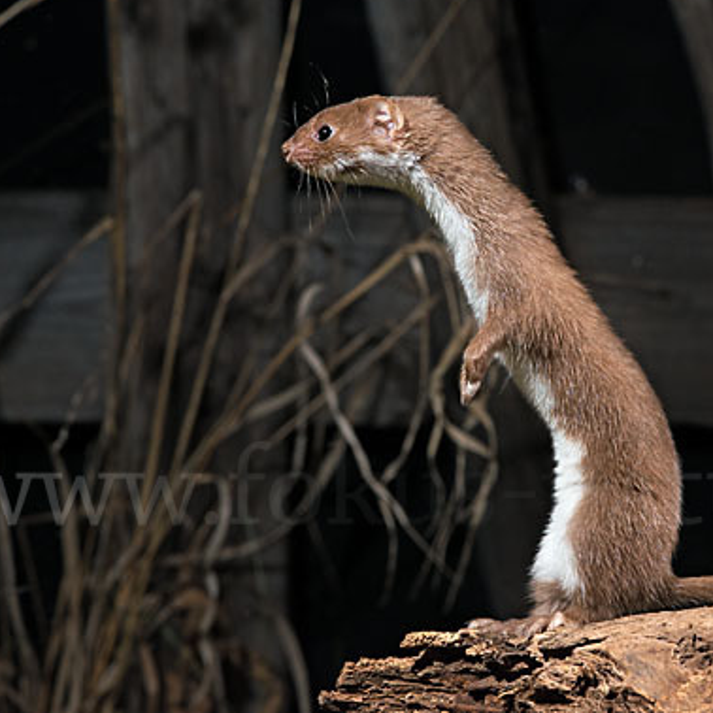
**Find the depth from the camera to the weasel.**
23.1 in.

